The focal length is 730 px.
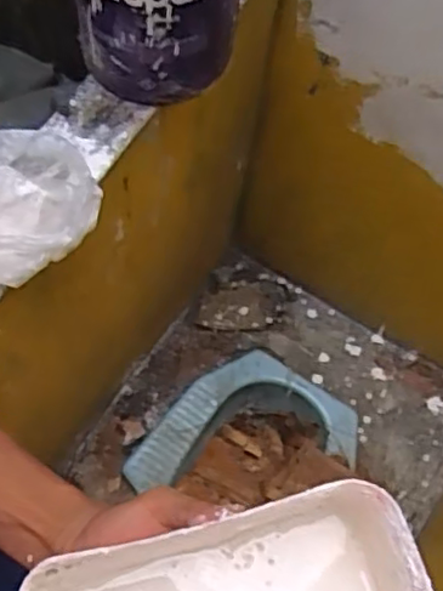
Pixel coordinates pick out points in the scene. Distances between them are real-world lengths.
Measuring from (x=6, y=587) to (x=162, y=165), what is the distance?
54.9 centimetres

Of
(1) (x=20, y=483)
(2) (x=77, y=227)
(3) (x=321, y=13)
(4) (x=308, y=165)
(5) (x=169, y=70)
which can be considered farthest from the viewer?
(4) (x=308, y=165)

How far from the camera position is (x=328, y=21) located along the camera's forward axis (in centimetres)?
101.1

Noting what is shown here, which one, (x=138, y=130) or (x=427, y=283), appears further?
(x=427, y=283)

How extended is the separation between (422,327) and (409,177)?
0.398 m

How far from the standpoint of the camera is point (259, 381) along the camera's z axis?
145.5cm

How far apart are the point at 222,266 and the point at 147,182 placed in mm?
650

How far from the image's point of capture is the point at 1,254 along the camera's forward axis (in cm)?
70.1

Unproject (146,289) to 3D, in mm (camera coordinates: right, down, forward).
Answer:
(-119, -8, 1144)

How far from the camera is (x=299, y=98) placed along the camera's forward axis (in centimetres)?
112.9

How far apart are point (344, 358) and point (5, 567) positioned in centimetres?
103.8

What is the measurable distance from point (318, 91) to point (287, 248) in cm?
39.6

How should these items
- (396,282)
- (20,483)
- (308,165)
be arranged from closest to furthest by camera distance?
(20,483) < (308,165) < (396,282)

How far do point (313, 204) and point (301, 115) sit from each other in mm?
187

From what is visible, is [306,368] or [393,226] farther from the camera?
[306,368]

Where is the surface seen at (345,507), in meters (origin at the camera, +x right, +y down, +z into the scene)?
(0.067, 0.115, 0.396)

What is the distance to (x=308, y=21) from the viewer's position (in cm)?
103.1

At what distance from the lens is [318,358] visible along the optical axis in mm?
1516

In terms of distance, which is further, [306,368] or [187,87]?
[306,368]

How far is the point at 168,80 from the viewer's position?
81.3cm

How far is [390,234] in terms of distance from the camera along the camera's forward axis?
125.5cm

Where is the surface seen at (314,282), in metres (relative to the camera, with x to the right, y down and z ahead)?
(0.182, -0.022, 1.504)

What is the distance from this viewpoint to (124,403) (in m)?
1.423
